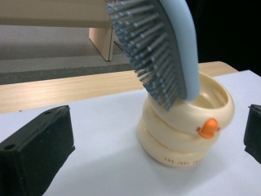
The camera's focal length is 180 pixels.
(1) What is the distance between the cup @ x=187, y=127 and point x=249, y=106, measured point to point? No need to be exact.
Solution: 29 centimetres.
(2) What is the distance between point x=171, y=122 and point x=144, y=49, measured point to point? No need to be exact.
Solution: 10 centimetres.
(3) What is the distance between point x=212, y=90 and point x=60, y=95, measured point to point? No need to be exact.
Solution: 26 centimetres.
(4) What is the distance between point x=244, y=183 and point x=135, y=183, measured point to point? No need to be exact.
Solution: 15 centimetres.
(5) Tell me the distance between the camera and point x=212, y=90. No need to be exact.
Solution: 22 centimetres.
(6) The cup @ x=187, y=127 is further than point x=144, y=49 by how much? No need to be exact.
Solution: 6 centimetres.
(7) What's the z-distance of point x=249, y=106 from the camera? No need to be exact.
Solution: 37 centimetres.
